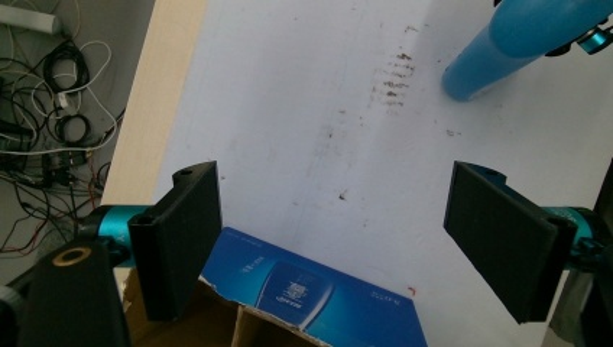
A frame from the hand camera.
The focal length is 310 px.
What depth does the camera see the spot at pixel [204, 328] at, in centimetres? Tell me briefly. -> 35.7 cm, roughly.
Can you estimate how far the spot at pixel [399, 61] is from the spot at pixel [315, 107], in centimetres? Tell me briefly. -> Somewhere around 11.2 cm.
What's the distance to the spot at pixel [318, 104] from the camera position, in centimetres? Tell me briefly. -> 38.6 cm.
